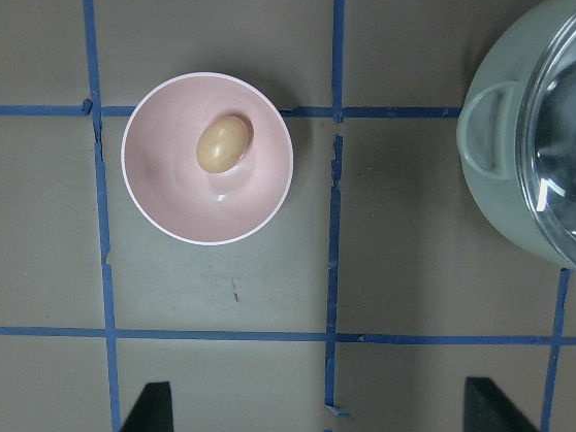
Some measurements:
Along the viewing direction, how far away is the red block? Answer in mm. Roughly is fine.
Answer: not in the image
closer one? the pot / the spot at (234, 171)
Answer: the pot
